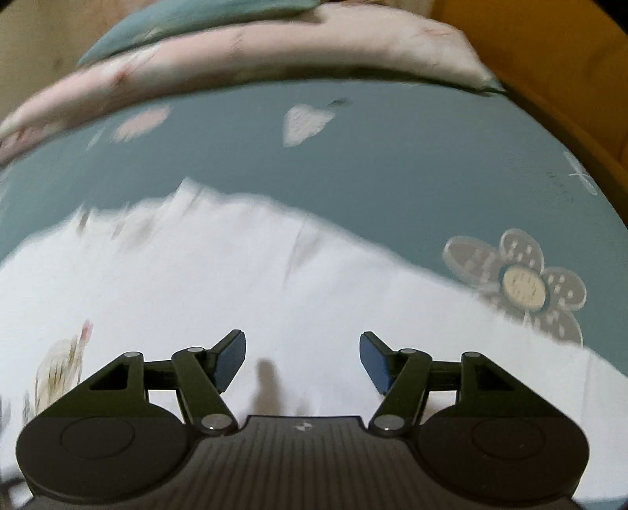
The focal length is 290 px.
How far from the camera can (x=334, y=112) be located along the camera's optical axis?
1.384ft

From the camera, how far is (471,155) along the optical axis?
334mm

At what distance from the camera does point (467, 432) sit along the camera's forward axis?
0.049 m

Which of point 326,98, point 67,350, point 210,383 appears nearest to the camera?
point 210,383

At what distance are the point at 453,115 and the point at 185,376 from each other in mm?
550

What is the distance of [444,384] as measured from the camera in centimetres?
8.2

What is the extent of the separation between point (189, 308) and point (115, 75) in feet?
2.442

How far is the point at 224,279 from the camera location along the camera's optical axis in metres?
0.222

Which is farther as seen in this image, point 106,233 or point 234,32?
point 234,32

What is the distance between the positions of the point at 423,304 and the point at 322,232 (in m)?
0.102

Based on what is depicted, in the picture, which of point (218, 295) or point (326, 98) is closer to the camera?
point (218, 295)

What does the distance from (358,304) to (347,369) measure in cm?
4.9

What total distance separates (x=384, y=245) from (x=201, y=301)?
0.157 m

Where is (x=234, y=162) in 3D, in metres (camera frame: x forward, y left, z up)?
(0.341, 0.089, 0.135)

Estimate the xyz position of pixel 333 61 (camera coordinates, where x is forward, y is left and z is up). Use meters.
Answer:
(0.527, -0.063, 0.466)

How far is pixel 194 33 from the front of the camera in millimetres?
499

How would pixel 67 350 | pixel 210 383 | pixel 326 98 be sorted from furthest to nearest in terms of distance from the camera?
1. pixel 326 98
2. pixel 67 350
3. pixel 210 383

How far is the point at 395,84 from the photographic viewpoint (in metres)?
0.521

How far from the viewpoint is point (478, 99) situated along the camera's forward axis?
0.493 meters

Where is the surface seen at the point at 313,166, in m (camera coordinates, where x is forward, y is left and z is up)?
(0.321, -0.009, 0.119)

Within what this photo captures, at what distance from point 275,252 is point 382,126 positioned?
11.17 inches

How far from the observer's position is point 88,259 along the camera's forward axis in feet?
0.839

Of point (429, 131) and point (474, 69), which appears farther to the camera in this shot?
point (474, 69)
